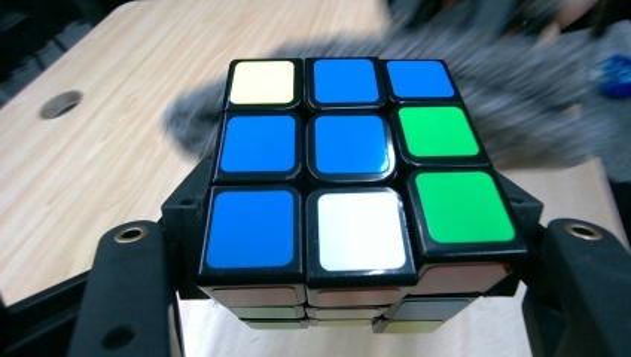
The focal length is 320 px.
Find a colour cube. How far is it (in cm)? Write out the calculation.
Position in the image: (362, 235)
Opposite edges: (208, 191), (507, 199)
Size in pixels = √((507 - 208)² + (199 - 191)²) = 299 px
Real size ≈ 6.6 cm
Depth = focal length · real size / size in pixels = 320 · 6.6 / 299 = 7.1 cm
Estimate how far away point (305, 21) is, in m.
0.396
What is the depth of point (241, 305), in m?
0.075
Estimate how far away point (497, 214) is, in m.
0.068
